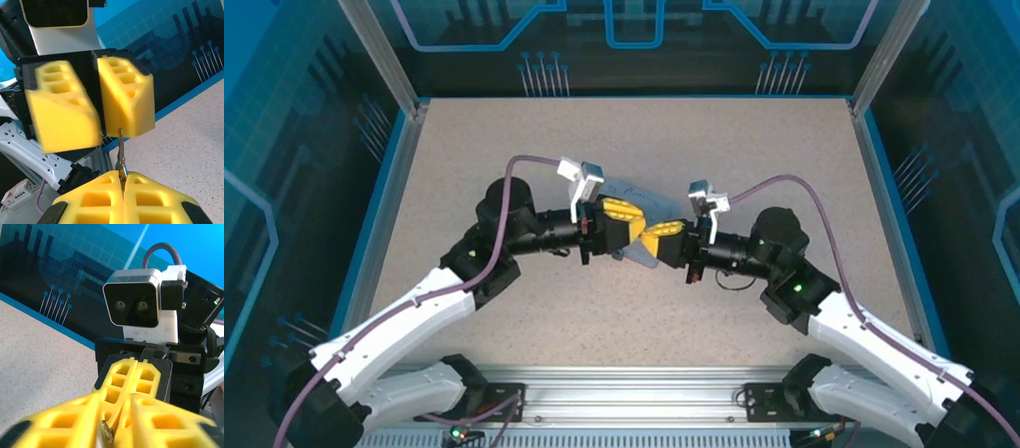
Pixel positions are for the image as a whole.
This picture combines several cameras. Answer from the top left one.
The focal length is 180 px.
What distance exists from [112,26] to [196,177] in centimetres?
56.1

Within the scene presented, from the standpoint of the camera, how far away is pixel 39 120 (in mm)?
87

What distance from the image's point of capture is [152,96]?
0.102 m

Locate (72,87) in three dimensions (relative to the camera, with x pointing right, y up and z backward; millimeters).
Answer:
(-20, 12, -94)

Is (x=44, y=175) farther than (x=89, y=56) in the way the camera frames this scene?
Yes

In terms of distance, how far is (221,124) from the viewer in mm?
506

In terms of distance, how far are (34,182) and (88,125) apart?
83.5cm

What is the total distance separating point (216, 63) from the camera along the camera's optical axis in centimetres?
76.3

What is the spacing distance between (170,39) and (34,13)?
2.240 ft

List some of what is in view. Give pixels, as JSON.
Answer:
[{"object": "thin key", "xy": [120, 149]}]

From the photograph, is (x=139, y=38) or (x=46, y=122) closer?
(x=46, y=122)

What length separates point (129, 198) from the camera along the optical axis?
0.064 m

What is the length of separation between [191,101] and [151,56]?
23.4 centimetres

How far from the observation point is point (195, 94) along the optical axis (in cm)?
73.3

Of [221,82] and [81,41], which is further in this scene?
[221,82]

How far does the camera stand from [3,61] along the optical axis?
0.647 meters

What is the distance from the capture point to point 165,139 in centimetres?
59.6

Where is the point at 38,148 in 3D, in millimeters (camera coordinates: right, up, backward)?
(-174, -87, -442)
